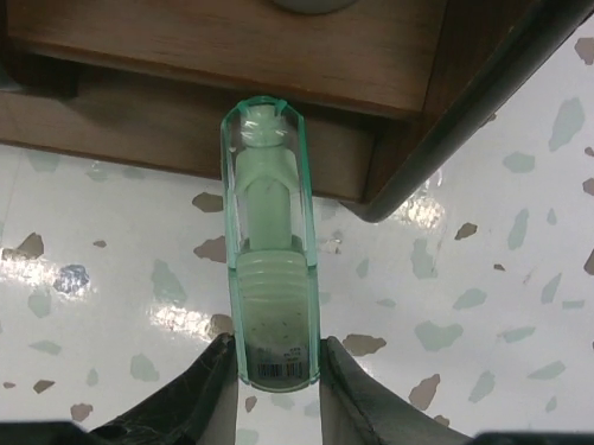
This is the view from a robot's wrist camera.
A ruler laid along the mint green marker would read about 3.1 in.
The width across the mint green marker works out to 0.9 in.
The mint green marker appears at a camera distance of 4.4 in.
